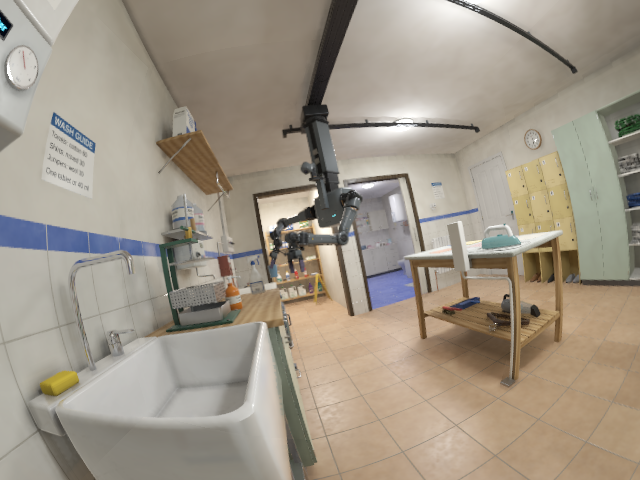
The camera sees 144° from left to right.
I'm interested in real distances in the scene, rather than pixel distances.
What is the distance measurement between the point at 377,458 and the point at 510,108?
3.988 meters

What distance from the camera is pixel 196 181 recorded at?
202.7 centimetres

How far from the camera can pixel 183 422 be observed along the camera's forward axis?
259mm

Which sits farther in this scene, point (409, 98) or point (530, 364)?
point (409, 98)

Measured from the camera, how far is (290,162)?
3601 mm

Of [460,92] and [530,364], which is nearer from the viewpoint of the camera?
[530,364]

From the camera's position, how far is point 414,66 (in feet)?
5.575

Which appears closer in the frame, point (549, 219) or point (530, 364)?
point (530, 364)

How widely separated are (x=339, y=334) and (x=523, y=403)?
92.09 inches

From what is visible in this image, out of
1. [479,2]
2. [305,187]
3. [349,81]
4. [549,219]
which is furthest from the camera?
[305,187]

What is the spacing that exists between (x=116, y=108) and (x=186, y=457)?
1.251 metres

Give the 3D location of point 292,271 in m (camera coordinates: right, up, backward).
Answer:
(-0.174, -0.199, -1.594)

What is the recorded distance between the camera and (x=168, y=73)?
1246mm

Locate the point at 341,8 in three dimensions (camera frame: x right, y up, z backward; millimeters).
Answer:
(116, 1252, -969)

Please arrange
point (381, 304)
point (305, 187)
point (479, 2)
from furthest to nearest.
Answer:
point (381, 304) > point (305, 187) > point (479, 2)

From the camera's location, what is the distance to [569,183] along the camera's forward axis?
187.1cm

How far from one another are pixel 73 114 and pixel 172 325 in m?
0.971

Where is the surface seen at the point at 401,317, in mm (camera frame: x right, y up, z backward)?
(1075, -1022, -3132)

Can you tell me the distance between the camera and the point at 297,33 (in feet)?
4.035

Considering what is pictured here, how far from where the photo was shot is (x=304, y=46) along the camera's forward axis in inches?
53.79

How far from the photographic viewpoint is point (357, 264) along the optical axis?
382.3cm

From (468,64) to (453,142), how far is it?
7.578 ft

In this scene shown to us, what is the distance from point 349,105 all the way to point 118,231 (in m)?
2.267
